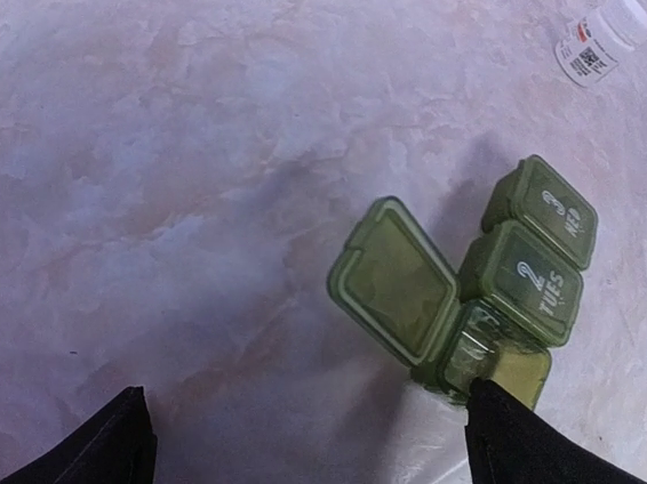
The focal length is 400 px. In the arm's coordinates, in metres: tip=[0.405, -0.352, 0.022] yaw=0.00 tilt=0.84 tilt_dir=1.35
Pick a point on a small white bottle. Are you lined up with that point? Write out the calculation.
Small white bottle: at (616, 27)
Spot straight below the gripper: (298, 403)
Error right in the picture: about 0.159 m
Error up in the picture: about 0.152 m
Picture right, in the arm's axes = (cos(yaw), sin(yaw)) = (cos(0.00), sin(0.00)) = (1.000, 0.000)
Picture up, in the arm's axes = (-sin(yaw), cos(yaw)) = (0.000, 1.000)
Move = error right * picture right + error up * picture up = 0.159 * (1.000, 0.000) + 0.152 * (0.000, 1.000) = (0.159, 0.152) m
Goal = tip + move = (0.405, -0.352) + (0.159, 0.152) = (0.564, -0.200) m
Length of the move = sqrt(0.159^2 + 0.152^2) = 0.220 m
Lined up (within 0.02 m)? 0.220 >= 0.02, so no
